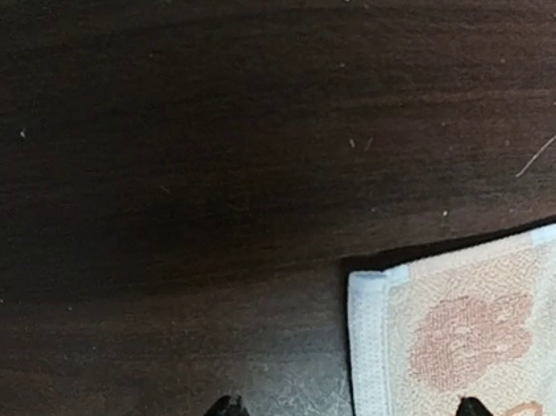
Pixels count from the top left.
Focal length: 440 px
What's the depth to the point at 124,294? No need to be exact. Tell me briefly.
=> The depth at the point at 124,294 is 15 centimeters.
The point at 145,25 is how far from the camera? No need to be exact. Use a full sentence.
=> The range from the camera to the point at 145,25 is 15 centimeters.
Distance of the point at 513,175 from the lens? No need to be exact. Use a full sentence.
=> Relative to the camera, the point at 513,175 sits at a depth of 16 centimeters.
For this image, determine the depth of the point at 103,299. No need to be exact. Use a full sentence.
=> Seen from the camera, the point at 103,299 lies at a depth of 15 centimeters.
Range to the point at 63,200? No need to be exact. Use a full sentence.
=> The point at 63,200 appears at a camera distance of 15 centimeters.
